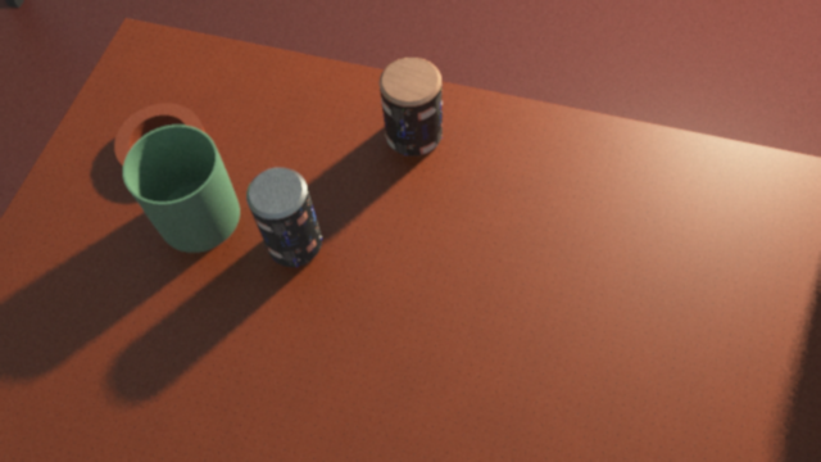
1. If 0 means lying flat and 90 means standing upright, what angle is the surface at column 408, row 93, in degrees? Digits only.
0
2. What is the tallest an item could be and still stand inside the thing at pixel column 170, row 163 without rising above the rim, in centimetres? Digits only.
11.1
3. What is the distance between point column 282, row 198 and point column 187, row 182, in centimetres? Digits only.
21.2
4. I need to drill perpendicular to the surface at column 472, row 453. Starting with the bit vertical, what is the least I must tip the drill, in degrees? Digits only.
0
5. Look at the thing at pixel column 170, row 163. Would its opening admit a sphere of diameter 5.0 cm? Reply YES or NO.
YES
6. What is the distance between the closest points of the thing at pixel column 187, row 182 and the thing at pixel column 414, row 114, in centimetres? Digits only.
20.1
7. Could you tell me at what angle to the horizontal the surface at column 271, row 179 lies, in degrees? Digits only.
1
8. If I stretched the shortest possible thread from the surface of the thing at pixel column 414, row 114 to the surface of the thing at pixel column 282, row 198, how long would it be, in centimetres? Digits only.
14.4
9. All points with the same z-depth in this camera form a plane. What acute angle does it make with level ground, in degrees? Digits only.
29
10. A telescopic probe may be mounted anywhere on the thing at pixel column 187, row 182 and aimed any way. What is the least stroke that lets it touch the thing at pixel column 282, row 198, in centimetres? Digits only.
4.4
